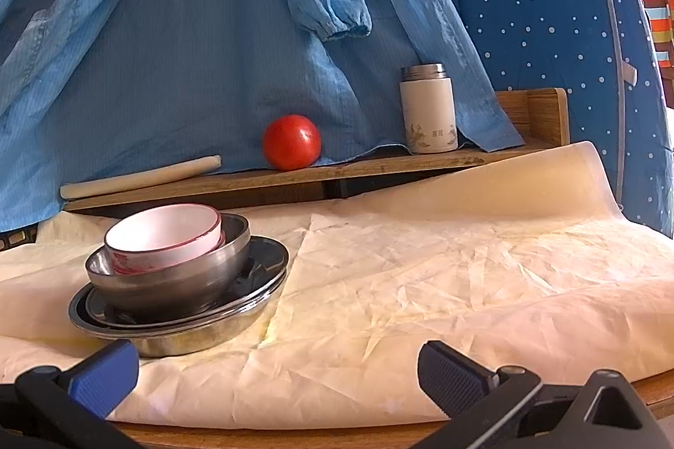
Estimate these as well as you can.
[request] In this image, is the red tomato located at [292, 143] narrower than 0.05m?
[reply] nope
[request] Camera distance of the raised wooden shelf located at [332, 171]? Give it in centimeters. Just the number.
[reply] 50.7
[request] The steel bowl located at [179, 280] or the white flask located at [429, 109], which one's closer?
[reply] steel bowl
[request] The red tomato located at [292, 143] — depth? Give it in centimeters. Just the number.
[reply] 51.4
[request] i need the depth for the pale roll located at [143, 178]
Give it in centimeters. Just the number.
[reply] 57.4
